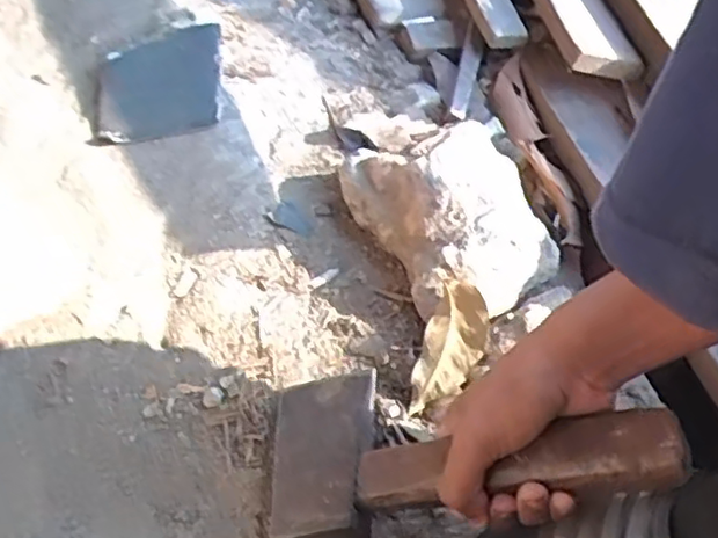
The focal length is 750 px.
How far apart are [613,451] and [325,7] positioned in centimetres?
54.6

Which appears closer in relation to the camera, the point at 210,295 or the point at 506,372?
the point at 506,372

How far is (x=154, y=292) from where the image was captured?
566mm

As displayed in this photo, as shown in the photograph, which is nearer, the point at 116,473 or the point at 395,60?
the point at 116,473

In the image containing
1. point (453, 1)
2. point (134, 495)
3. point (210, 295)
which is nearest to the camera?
point (134, 495)

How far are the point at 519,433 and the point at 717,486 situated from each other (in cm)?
9.1

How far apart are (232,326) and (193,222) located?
0.337ft

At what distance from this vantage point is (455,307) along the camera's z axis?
521 mm

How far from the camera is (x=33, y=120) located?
677 mm

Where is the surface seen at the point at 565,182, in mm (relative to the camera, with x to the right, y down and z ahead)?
(166, -69, 602)

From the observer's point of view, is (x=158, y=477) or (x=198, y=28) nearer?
(x=158, y=477)

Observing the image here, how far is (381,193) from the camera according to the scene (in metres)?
0.574

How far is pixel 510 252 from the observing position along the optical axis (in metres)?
0.549

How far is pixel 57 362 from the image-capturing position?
0.530m

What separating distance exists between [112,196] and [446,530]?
375mm

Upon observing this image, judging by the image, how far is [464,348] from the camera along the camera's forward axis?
506 millimetres

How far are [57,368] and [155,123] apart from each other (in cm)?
23.3

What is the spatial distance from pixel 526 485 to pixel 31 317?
383mm

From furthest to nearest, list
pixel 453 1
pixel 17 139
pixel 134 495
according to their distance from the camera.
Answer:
1. pixel 453 1
2. pixel 17 139
3. pixel 134 495

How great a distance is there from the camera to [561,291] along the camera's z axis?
22.41 inches

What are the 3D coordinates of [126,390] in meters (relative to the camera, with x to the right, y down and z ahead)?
(-0.159, 0.083, 0.514)

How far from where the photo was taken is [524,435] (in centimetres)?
37.2

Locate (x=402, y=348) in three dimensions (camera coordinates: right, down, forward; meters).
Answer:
(0.030, 0.055, 0.524)
